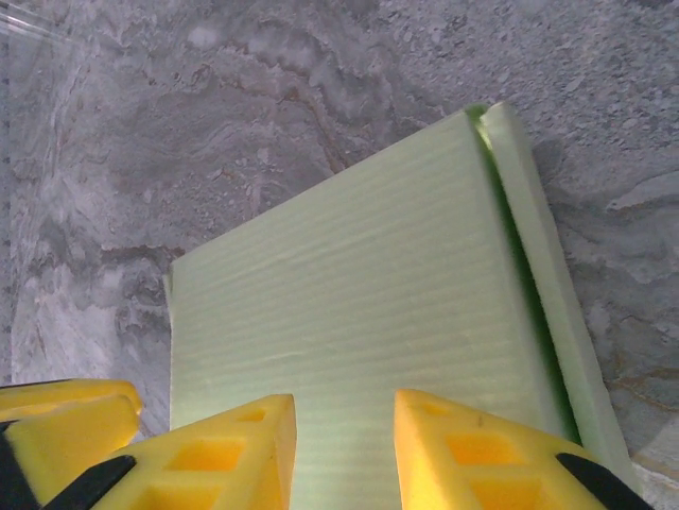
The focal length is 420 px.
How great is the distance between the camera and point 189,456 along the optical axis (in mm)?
70

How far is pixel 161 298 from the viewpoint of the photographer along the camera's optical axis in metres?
0.279

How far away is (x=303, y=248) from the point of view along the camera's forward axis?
0.131 metres

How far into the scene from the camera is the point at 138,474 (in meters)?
0.060

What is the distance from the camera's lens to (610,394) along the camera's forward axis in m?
0.119

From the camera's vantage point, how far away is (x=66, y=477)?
128 millimetres

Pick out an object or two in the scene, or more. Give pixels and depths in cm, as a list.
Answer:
- broad panel (350, 309): 11.6 cm

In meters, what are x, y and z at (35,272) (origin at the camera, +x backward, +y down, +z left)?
(-0.456, 0.019, 0.340)

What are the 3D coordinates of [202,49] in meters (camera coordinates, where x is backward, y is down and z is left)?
(-0.256, -0.128, 0.087)

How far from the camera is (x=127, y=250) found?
0.314 m

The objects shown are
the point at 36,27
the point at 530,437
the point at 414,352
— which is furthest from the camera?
the point at 36,27

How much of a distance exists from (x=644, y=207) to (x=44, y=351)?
522 mm

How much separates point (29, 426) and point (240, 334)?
0.067 meters

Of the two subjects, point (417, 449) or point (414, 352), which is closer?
point (417, 449)

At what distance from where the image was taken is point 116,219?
0.329 meters

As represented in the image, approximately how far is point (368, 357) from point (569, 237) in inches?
2.87

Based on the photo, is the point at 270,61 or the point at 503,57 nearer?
the point at 503,57

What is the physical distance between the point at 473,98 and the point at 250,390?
0.128 meters
